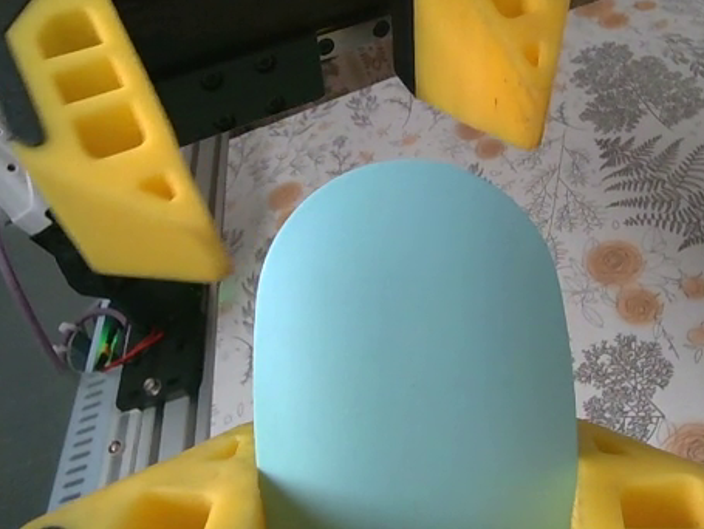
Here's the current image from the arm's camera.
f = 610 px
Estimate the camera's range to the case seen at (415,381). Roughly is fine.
Depth: 7 centimetres.
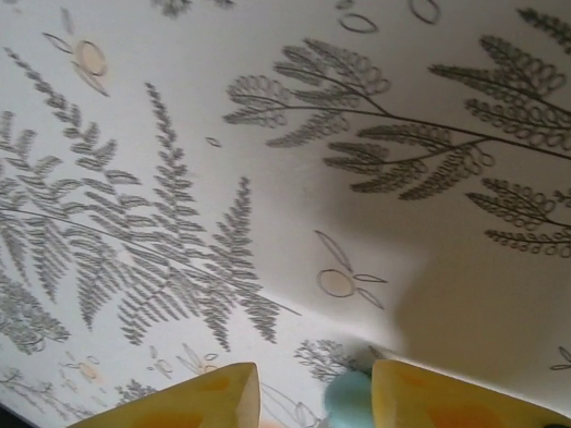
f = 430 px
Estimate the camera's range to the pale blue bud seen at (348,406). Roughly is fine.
Depth: 10 centimetres.
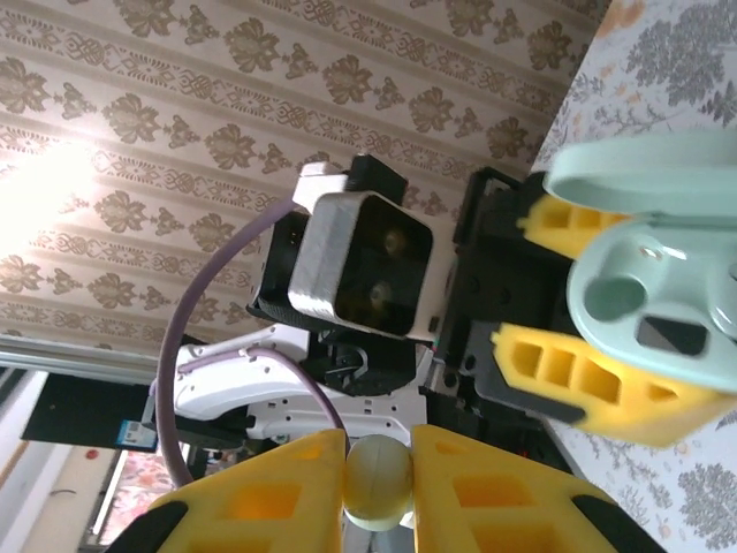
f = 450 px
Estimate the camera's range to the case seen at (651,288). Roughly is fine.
Depth: 12 centimetres.
